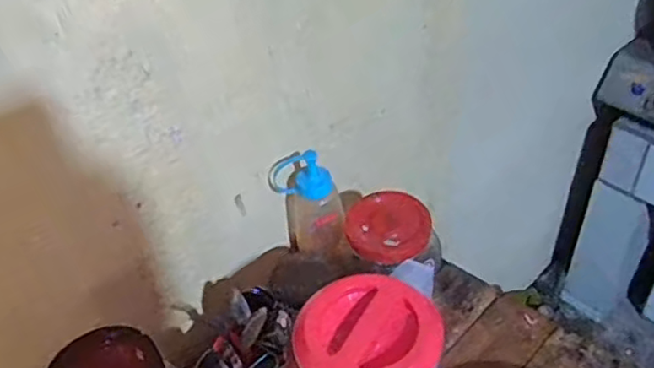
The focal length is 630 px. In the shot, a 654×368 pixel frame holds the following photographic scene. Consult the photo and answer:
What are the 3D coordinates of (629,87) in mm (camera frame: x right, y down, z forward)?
(654, -204, 1361)

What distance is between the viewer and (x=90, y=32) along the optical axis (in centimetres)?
55.3

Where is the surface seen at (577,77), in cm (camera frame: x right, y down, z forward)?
(57.4, -23.9, 145.3)

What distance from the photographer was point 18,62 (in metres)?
0.519

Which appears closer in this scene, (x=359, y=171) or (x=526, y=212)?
(x=359, y=171)

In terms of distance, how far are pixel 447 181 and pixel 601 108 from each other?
56.3 centimetres

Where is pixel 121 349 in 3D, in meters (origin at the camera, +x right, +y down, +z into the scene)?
(-0.185, 0.151, 0.573)

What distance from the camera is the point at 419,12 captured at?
85.5cm

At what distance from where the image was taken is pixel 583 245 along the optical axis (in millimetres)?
1677

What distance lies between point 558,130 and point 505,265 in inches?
17.65

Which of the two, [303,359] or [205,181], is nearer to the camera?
[303,359]

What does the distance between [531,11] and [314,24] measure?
0.910 metres

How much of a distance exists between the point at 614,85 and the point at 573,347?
822 millimetres

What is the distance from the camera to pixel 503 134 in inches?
65.05

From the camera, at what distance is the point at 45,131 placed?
55.7 cm

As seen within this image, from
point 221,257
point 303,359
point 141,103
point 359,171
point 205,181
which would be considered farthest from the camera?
point 359,171

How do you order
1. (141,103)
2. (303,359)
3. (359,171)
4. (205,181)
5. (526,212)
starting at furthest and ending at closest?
(526,212) → (359,171) → (205,181) → (141,103) → (303,359)

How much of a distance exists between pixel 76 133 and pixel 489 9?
1.167 meters

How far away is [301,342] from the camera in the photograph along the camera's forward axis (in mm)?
535

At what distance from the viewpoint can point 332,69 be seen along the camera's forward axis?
77.8 cm

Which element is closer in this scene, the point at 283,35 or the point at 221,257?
the point at 283,35

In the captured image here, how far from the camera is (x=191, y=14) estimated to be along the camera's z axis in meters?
0.613

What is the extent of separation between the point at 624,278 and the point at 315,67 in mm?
1304
